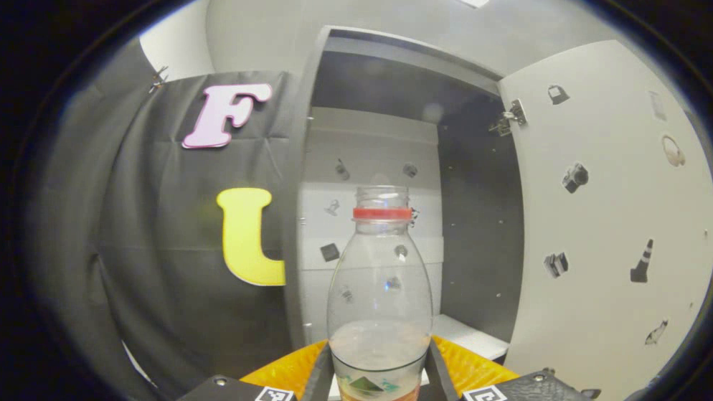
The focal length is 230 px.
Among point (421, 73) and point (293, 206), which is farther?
point (421, 73)

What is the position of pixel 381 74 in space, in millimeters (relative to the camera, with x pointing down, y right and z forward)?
(-282, 40, 384)

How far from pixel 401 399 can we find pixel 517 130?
47.8 cm

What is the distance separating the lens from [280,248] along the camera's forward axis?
623 mm

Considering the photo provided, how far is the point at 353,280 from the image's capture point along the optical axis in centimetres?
10.5

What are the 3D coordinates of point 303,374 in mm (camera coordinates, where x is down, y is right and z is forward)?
(98, -30, 83)

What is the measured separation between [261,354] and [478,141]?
3.008ft

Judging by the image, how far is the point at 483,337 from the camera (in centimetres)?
35.3

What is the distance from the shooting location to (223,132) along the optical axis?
68.1cm

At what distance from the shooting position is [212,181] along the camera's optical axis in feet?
2.040

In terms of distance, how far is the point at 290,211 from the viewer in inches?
9.22

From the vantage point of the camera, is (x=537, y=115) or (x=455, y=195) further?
(x=455, y=195)

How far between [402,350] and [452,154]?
0.577m

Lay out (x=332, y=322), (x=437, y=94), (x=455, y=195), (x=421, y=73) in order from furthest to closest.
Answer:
(x=455, y=195)
(x=437, y=94)
(x=421, y=73)
(x=332, y=322)

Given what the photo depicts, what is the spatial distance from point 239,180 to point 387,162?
448 mm

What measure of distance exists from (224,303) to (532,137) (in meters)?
0.875

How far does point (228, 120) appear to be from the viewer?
2.283 feet

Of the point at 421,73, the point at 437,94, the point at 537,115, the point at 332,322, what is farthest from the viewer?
the point at 437,94

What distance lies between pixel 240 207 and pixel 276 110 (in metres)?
0.413

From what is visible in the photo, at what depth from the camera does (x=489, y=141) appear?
0.426 m

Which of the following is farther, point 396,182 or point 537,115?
point 396,182

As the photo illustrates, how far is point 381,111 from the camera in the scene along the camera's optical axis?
591mm

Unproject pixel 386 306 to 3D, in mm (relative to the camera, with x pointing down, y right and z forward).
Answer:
(56, 13, 96)
